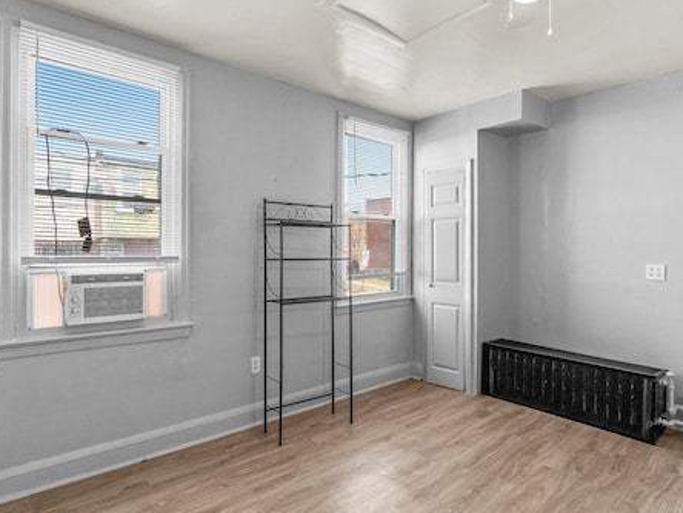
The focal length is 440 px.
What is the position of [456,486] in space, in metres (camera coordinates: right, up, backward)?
(0.63, -1.25, -2.40)

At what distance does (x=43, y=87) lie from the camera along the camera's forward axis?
95.7 inches

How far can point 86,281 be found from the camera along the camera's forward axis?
2.52m

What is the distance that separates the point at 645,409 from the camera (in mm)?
2861

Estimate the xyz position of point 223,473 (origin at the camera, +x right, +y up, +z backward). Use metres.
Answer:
(-0.67, -1.24, -2.59)

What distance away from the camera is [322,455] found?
2784 mm

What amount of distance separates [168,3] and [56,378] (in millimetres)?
2080

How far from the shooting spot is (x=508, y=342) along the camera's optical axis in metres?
3.89

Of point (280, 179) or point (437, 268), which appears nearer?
point (280, 179)

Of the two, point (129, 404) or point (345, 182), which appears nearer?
point (129, 404)

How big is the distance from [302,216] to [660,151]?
2.72 metres

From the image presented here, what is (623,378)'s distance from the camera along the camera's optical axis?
300 cm

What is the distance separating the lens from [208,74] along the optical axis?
3.00 meters

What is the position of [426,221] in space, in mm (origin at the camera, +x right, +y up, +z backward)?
(825, 341, -4181)

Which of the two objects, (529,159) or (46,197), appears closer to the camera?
(46,197)

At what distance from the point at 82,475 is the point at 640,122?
4367mm

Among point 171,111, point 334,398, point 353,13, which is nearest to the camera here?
point 353,13

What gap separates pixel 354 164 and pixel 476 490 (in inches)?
105

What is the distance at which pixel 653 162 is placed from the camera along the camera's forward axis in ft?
10.4

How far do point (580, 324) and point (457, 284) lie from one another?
3.46 ft

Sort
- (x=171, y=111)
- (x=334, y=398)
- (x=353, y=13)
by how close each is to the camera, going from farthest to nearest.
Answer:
1. (x=334, y=398)
2. (x=171, y=111)
3. (x=353, y=13)

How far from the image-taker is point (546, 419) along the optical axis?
3.29 metres

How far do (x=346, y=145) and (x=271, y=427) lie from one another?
2.35 meters
